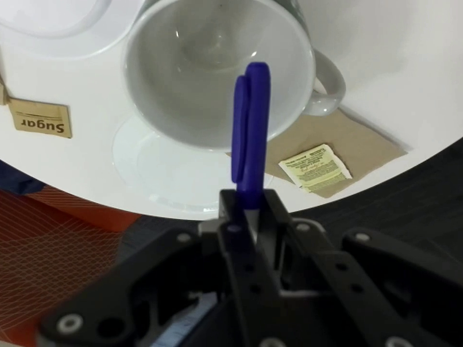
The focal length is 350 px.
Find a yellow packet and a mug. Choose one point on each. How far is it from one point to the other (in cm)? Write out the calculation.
Yellow packet: pixel (316, 169), depth: about 38.6 cm
Mug: pixel (196, 40), depth: about 28.3 cm
Difference in the image plane: about 16.9 cm
Depth difference = 38.6 - 28.3 = 10.3 cm
Total distance = sqrt(difference in the image plane^2 + depth difference^2) = sqrt(16.9^2 + 10.3^2) = 19.8 cm
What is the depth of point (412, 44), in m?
0.278
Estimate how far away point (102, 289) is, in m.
0.095
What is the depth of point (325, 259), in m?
0.101
